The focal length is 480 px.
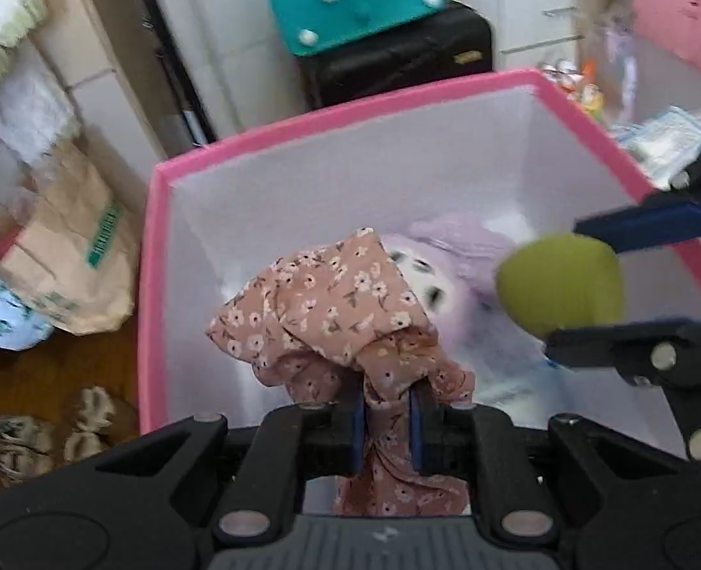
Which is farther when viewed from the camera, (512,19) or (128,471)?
(512,19)

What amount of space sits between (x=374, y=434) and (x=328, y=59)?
714 millimetres

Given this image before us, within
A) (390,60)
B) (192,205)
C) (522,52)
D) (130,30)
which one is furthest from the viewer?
(522,52)

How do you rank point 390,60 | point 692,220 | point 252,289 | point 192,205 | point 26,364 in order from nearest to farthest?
point 692,220, point 252,289, point 192,205, point 390,60, point 26,364

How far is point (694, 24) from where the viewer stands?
629mm

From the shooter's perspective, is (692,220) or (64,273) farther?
(64,273)

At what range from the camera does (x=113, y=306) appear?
2.960 ft

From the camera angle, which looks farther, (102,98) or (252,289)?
(102,98)

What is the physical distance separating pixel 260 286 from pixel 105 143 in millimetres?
1050

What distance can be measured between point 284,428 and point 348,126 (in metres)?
0.163

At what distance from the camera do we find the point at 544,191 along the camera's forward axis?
0.242 m

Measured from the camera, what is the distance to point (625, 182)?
17.1 centimetres

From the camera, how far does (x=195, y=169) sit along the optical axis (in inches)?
8.57

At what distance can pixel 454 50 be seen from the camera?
2.411 feet

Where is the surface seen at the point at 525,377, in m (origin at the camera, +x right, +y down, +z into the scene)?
(0.083, 0.045, 0.216)

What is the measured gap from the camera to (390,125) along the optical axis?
22.2 cm

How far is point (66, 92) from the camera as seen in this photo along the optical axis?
856 mm

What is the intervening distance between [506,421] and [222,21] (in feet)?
2.952

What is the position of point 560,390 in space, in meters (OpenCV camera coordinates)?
(0.099, 0.050, 0.210)

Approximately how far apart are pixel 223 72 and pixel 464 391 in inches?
35.39

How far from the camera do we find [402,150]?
0.234 metres

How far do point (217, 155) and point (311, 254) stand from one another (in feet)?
0.319

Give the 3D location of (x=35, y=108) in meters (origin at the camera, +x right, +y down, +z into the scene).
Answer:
(-0.650, -0.352, 0.783)
